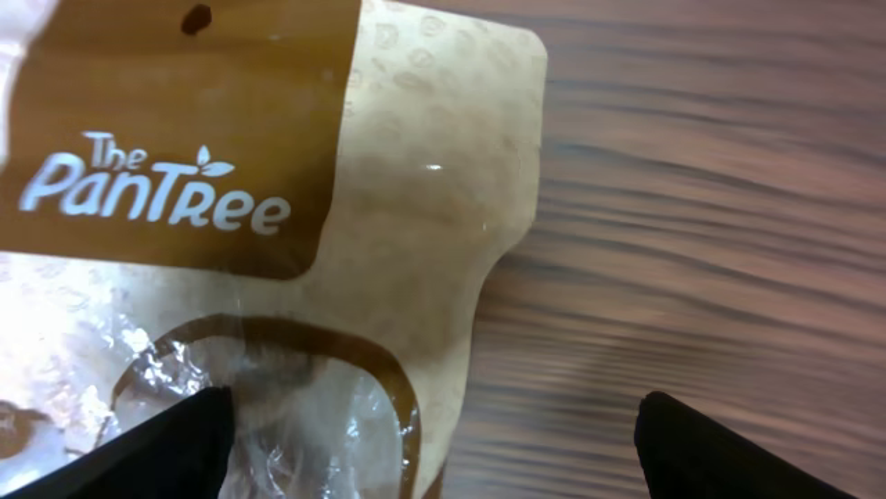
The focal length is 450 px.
- Vertical fingertip aim correction toward the beige snack pouch (wrist cam): up
- the beige snack pouch z-depth: 10.3 cm
- the beige snack pouch offset from gripper (L/R): left: 3.9 cm
